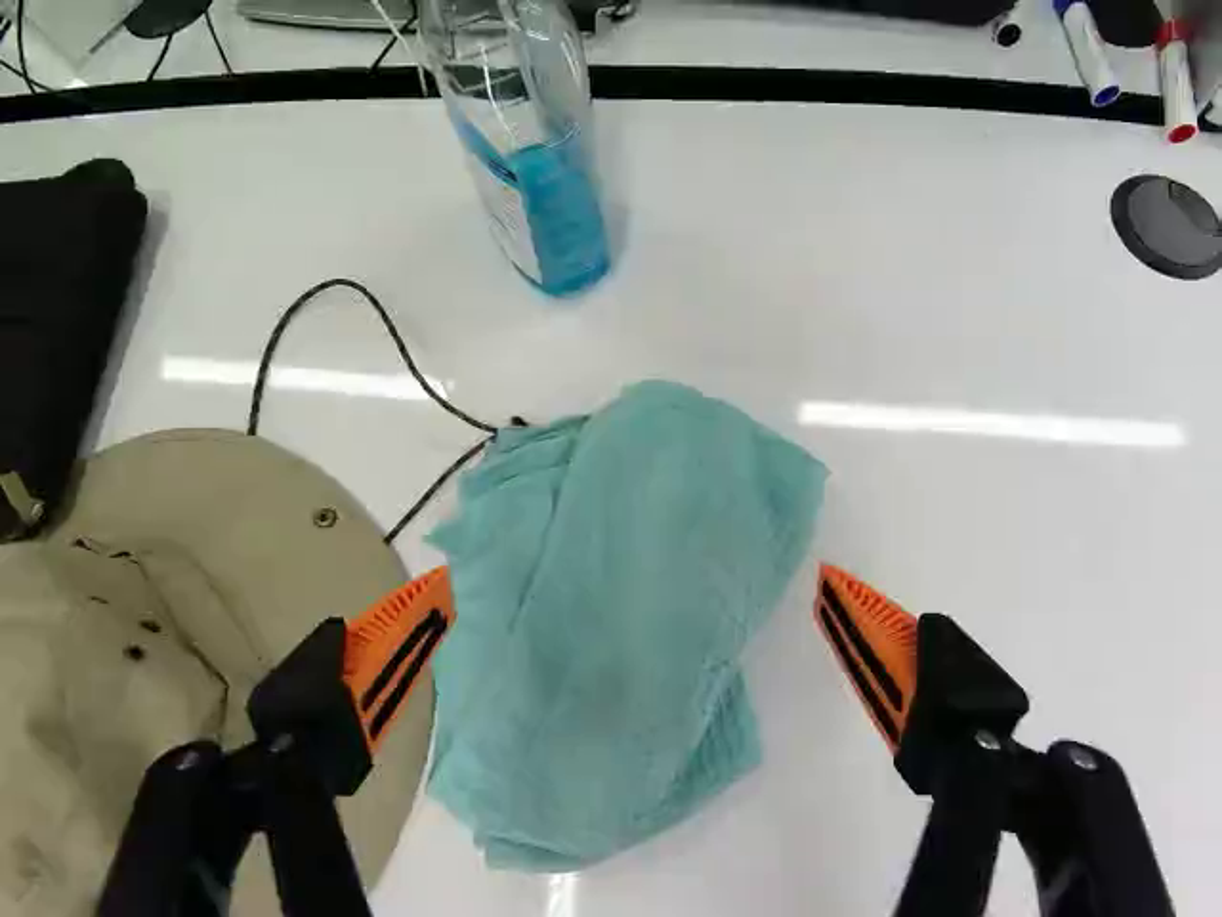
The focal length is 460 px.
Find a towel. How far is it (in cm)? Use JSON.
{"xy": [613, 633], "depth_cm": 22.7}
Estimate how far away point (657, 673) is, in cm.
21.9
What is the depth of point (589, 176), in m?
0.237
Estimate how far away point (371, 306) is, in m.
0.310
